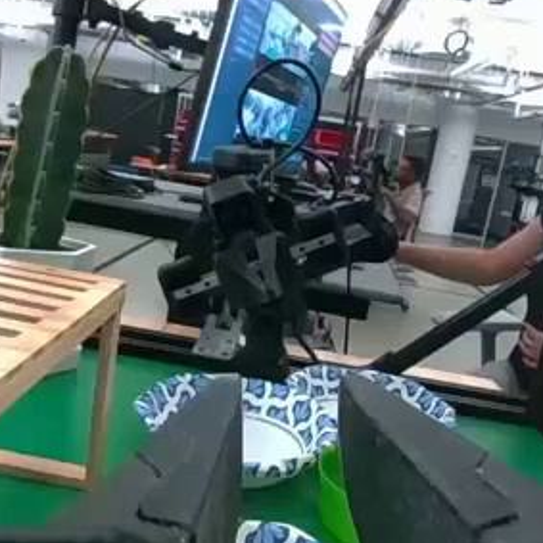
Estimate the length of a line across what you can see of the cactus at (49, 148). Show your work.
Physical span ~ 6.8 cm
Edge pixels: (15, 142), (79, 154)
Apparent span = sqrt((79 - 15)**2 + (154 - 142)**2) = 65 px
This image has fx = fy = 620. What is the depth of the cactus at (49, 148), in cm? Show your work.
Depth = focal length * physical span / apparent span = 620 * 6.8 / 65 = 64.9 cm
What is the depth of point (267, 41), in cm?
115.9
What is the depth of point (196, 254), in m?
0.638
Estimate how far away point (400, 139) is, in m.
4.766
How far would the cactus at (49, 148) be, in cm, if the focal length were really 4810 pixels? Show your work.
Depth = focal length * physical span / apparent span = 4810 * 6.8 / 65 = 503.2 cm
